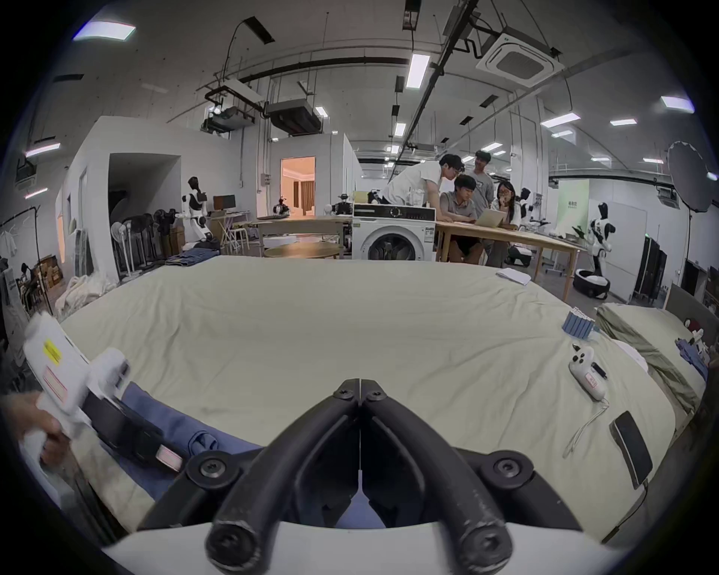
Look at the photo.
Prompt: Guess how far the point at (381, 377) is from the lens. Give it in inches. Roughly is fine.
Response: It's 12 in away.

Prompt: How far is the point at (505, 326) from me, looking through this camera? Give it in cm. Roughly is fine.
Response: It's roughly 44 cm from the lens.

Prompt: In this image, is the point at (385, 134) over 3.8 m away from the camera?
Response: Yes.

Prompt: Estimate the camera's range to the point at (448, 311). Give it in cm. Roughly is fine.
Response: About 52 cm.

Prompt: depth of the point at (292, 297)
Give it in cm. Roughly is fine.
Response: Estimated at 58 cm.

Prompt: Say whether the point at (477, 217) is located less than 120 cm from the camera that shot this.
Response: No.

